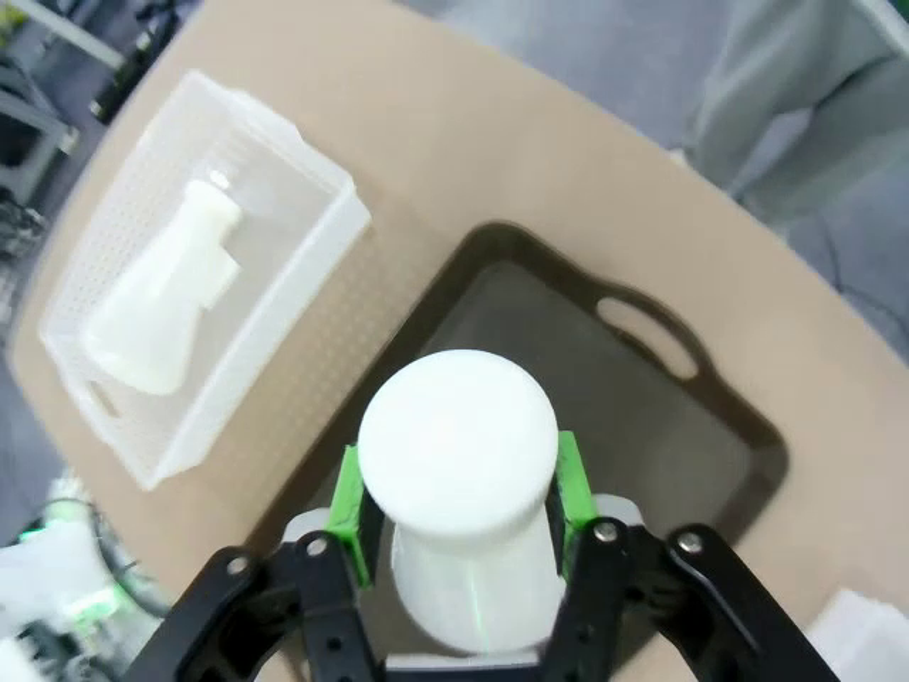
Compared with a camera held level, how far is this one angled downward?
roughly 78°
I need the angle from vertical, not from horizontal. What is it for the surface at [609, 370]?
roughly 89°
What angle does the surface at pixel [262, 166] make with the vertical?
roughly 88°
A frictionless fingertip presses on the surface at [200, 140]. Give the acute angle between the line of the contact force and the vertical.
roughly 86°
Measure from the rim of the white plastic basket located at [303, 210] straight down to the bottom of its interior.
roughly 7.5 centimeters
